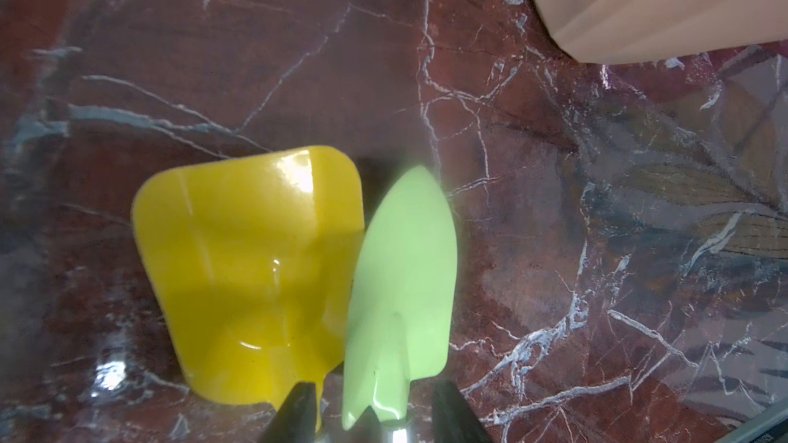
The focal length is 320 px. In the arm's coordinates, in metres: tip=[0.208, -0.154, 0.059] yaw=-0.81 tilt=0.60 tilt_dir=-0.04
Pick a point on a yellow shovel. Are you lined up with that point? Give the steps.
Yellow shovel: at (249, 228)
Where the gripper would land if lowered straight down: (344, 358)
Error right in the picture ≈ -0.030 m
Error up in the picture ≈ 0.044 m
Picture right, in the arm's axes = (cos(yaw), sin(yaw)) = (cos(-0.81), sin(-0.81)) = (0.689, -0.724)
Picture up, in the arm's axes = (-sin(yaw), cos(yaw)) = (0.724, 0.689)
Move = error right × picture right + error up × picture up = -0.030 × (0.689, -0.724) + 0.044 × (0.724, 0.689) = (0.011, 0.052) m
New position = tip + move = (0.208, -0.154) + (0.011, 0.052) = (0.219, -0.102) m
Length of the move = √(0.011² + 0.052²) = 0.053 m
Lined up (within 0.02 m)? 0.053 ≥ 0.02, so no
